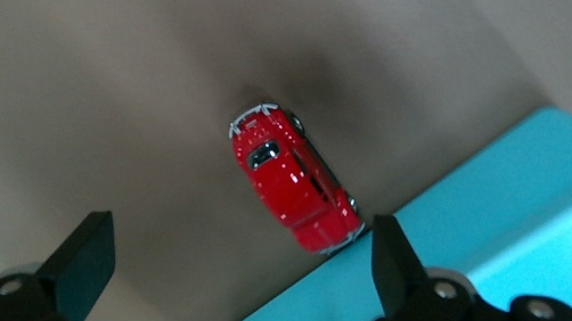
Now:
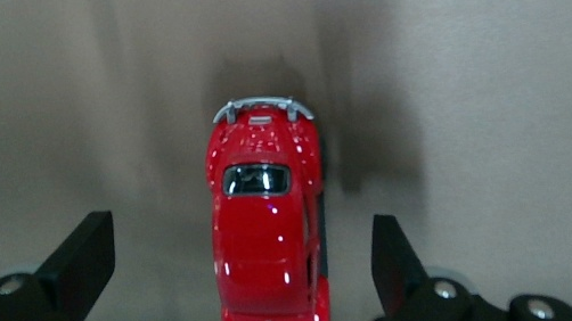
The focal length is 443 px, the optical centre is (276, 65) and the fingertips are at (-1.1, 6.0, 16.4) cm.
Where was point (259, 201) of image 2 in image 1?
[271, 163]
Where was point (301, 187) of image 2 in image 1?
[288, 145]
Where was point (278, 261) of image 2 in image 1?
[297, 188]
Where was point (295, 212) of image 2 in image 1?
[290, 159]
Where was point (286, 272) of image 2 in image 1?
[305, 192]
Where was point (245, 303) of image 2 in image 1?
[294, 218]
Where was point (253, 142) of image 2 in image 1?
[253, 136]
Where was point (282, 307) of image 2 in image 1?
[313, 212]
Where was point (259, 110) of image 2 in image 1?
[247, 119]
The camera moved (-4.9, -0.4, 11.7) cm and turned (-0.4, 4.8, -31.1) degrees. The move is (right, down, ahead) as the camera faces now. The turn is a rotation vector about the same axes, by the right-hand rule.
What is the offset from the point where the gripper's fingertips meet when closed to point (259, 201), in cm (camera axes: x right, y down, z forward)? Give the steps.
Match in image 1: (271, 163)
Lens distortion: small
With the camera's turn undone = (271, 163) rotated by (0.4, -4.8, 31.1) degrees = (186, 134)
Parallax in x = 186 - 259 = -73 px
Pixels from centre = 186 - 276 = -90 px
Depth = (focal length · move right - pixels from centre · move ahead) / parallax = (443 · (-4.9) - (-90) · 11.7) / (-73) = (-2170.7 - (-1053)) / (-73) = -1117.7 / (-73) = 15.3 cm
Right of the camera = (x - centre x) · depth / focal length = (259 - 276) · 15.3 / 443 = -0.6 cm
Down from the camera = (y - centre y) · depth / focal length = (201 - 65) · 15.3 / 443 = 4.7 cm
Offset = (right, down, depth) - fingertips = (-0.6, 4.7, 15.3) - (-1.1, 6.0, 16.4) = (0.5, -1.3, -1.1) cm
If I closed now, would that point be between the fingertips? maybe
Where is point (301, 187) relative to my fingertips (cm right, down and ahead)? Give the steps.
Match in image 1: (288, 145)
Lens distortion: small
With the camera's turn undone = (288, 145) rotated by (0.4, -4.8, 31.1) degrees = (210, 127)
Parallax in x = 210 - 301 = -91 px
Pixels from centre = 210 - 276 = -66 px
Depth = (focal length · move right - pixels from centre · move ahead) / parallax = (443 · (-4.9) - (-66) · 11.7) / (-91) = (-2170.7 - (-772.2)) / (-91) = -1398.5 / (-91) = 15.4 cm
Right of the camera = (x - centre x) · depth / focal length = (301 - 276) · 15.4 / 443 = 0.9 cm
Down from the camera = (y - centre y) · depth / focal length = (187 - 65) · 15.4 / 443 = 4.2 cm
Offset = (right, down, depth) - fingertips = (0.9, 4.2, 15.4) - (-1.1, 6.0, 16.4) = (2.0, -1.8, -1.0) cm
If I closed now, would that point be between the fingertips? maybe
